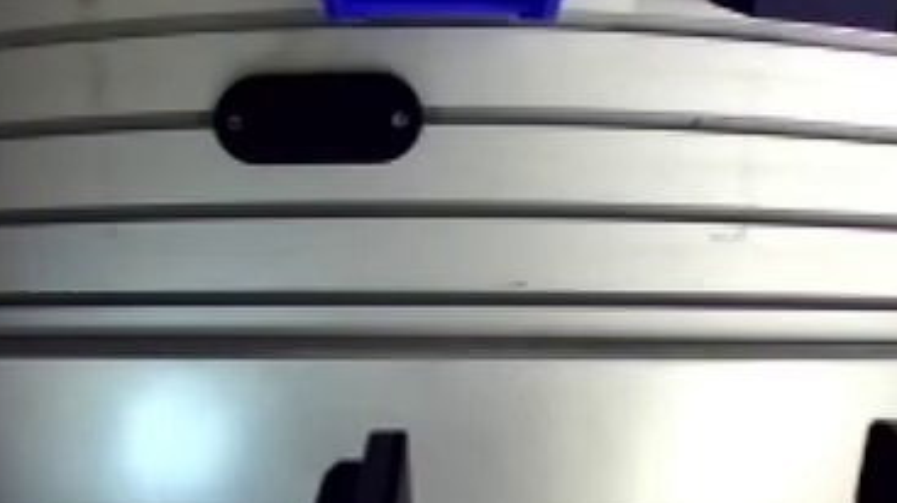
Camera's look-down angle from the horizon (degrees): 72°
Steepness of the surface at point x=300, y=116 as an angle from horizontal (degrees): 23°
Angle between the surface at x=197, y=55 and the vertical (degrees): 90°
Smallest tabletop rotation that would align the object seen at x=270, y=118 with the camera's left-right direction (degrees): 1°
